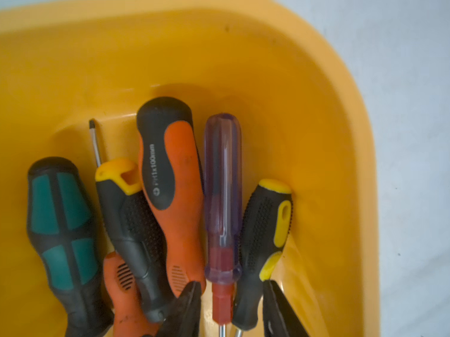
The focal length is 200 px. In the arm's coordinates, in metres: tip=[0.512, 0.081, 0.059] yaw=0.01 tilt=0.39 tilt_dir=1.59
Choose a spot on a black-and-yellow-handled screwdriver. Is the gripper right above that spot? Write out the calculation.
Black-and-yellow-handled screwdriver: pixel (262, 235)
Going straight down, the gripper lands at: (233, 282)
Error right in the picture ≈ 0.014 m
Error up in the picture ≈ 0.024 m
Picture right, in the arm's axes = (cos(yaw), sin(yaw)) = (cos(0.01), sin(0.01)) = (1.000, 0.010)
Picture up, in the arm's axes = (-sin(yaw), cos(yaw)) = (-0.010, 1.000)
Move = error right × picture right + error up × picture up = 0.014 × (1.000, 0.010) + 0.024 × (-0.010, 1.000) = (0.014, 0.024) m
Target = tip + move = (0.512, 0.081) + (0.014, 0.024) = (0.526, 0.105) m
Length of the move = √(0.014² + 0.024²) = 0.028 m
Lined up (within 0.02 m)? 0.028 ≥ 0.02, so no
